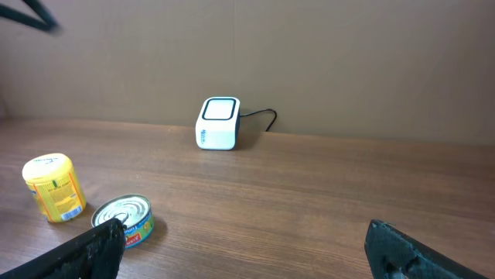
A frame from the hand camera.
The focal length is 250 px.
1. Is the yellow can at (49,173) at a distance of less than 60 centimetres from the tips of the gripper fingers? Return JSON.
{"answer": true}
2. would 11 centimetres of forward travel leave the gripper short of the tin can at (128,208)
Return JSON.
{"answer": true}
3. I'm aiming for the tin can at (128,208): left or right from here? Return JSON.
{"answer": "left"}
